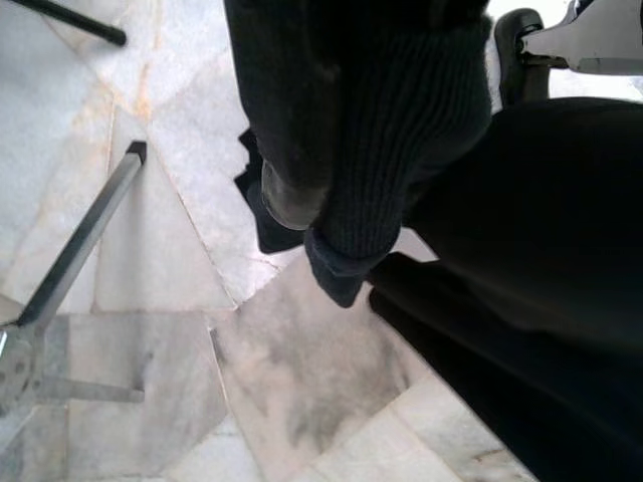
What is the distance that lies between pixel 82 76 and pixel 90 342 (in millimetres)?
414

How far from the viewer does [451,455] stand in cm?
69.7

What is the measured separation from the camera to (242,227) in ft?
2.050

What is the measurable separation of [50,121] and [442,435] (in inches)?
31.89

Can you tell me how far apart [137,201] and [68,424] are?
397 mm

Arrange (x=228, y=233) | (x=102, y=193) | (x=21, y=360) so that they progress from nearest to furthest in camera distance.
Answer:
(x=21, y=360) < (x=102, y=193) < (x=228, y=233)

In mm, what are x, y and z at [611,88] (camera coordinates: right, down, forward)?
(436, -240, 601)

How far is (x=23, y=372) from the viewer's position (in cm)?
35.9

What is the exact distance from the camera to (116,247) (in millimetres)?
628

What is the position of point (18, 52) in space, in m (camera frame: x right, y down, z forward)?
(-0.445, -0.286, 0.585)

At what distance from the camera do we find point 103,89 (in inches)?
23.41

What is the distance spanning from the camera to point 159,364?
2.153 feet

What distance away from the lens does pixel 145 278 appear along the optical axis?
25.03 inches

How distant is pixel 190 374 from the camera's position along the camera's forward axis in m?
0.660

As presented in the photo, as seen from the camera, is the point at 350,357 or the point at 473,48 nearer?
the point at 473,48

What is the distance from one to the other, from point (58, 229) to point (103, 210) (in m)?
0.179

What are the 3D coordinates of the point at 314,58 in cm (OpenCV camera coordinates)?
(-0.1, -3.5, 7.5)

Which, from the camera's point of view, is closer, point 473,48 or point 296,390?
point 473,48

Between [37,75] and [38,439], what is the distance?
0.586 meters

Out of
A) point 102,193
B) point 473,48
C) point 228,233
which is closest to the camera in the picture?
point 473,48

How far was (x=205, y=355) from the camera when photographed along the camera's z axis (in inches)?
25.83

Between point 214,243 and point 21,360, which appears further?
point 214,243

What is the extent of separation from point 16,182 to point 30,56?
18.7 centimetres
